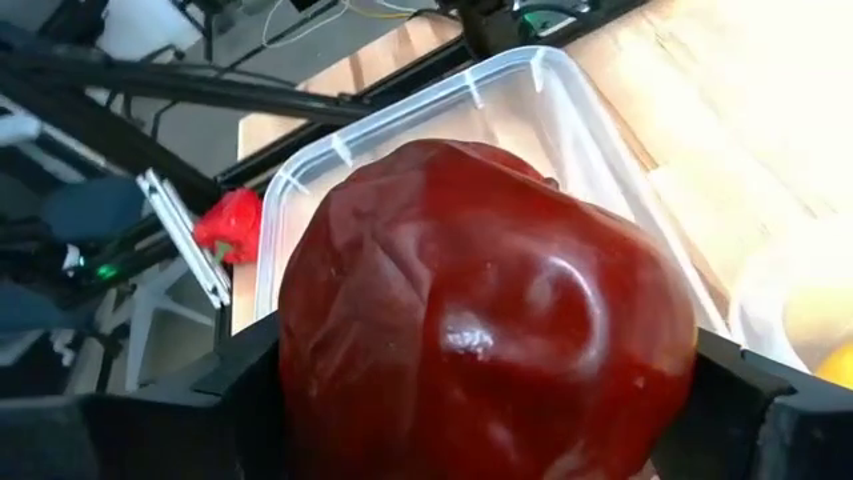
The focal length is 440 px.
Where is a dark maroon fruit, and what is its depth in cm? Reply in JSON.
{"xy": [481, 320], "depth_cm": 6.1}
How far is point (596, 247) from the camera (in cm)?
6.6
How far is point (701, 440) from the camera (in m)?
0.075
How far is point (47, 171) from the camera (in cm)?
144.7
